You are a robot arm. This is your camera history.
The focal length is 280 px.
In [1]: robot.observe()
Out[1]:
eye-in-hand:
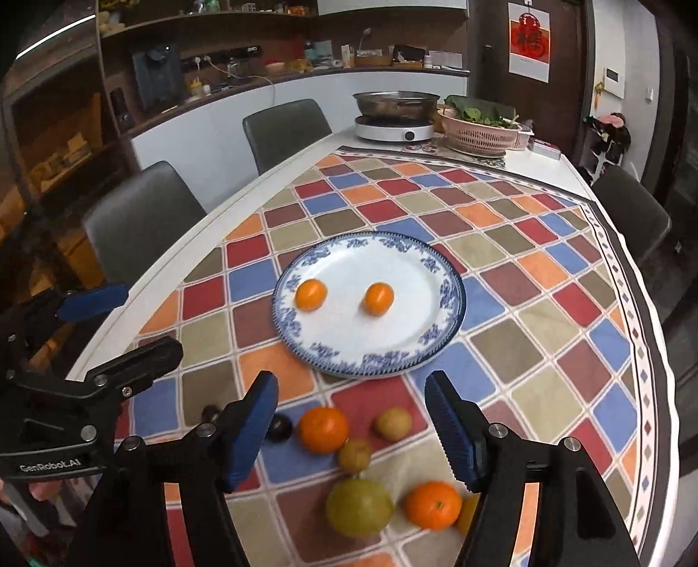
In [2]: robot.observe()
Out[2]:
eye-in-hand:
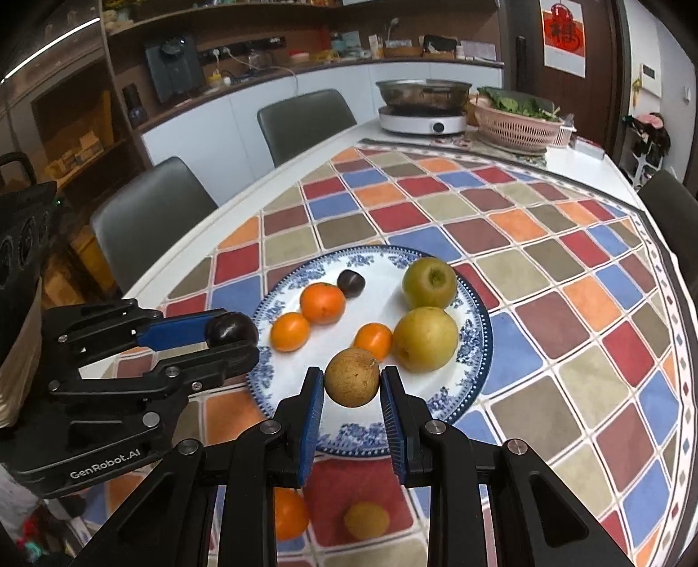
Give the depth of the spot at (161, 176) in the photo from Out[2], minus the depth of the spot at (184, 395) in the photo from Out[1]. 16.3 in
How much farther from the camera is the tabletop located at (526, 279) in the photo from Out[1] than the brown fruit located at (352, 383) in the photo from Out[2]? 8.1 in
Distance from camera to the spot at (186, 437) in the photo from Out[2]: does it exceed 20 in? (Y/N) N
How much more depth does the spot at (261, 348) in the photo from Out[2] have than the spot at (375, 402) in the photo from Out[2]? 1.6 in
